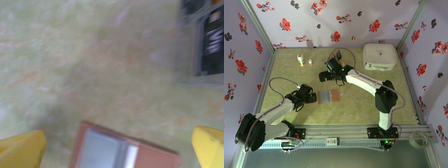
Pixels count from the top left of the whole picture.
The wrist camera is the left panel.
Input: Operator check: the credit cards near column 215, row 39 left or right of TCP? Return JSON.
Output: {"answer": "right"}
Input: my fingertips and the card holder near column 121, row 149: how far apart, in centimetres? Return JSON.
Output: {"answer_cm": 15.0}
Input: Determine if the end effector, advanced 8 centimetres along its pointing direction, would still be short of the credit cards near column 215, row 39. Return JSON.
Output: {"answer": true}
